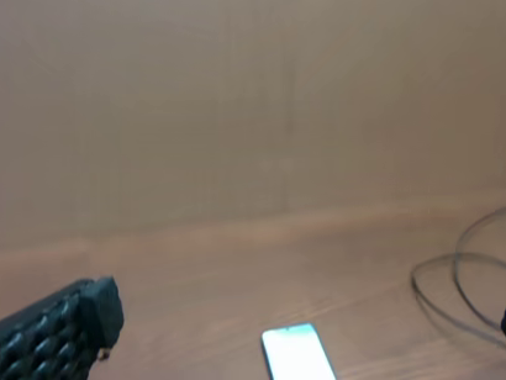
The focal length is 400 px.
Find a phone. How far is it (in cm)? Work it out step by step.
Location: (299, 362)
Edge pixels: (268, 361), (323, 350)
Apparent size = sqrt((323 - 268)^2 + (361 - 350)^2) = 56 px
Actual size: about 7.2 cm
Depth = focal length * actual size / apparent size = 400 * 7.2 / 56 = 51.4 cm
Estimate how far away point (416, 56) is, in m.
0.815
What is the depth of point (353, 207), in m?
0.873
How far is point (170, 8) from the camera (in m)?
0.609
